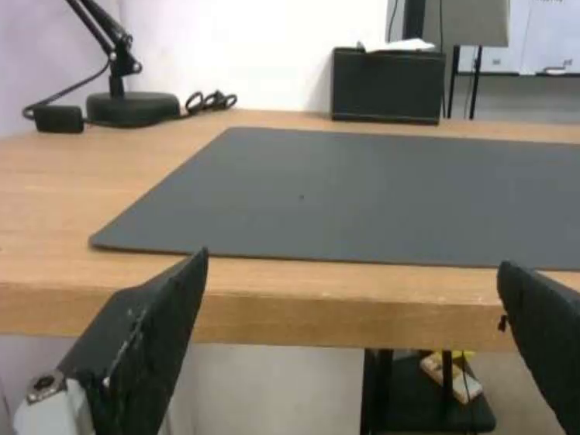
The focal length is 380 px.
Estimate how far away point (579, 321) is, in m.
0.093
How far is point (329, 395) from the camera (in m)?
1.057
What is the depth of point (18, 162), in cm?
40.4
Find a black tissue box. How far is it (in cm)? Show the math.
Location: (388, 86)
Endpoints: (332, 83), (442, 88)
Size in the image = √((442 − 332)² + (88 − 83)²) = 110 px
Actual size ≈ 20.3 cm
Distance from the camera = focal length × actual size ÷ size in the image = 380 × 20.3 ÷ 110 = 70.1 cm
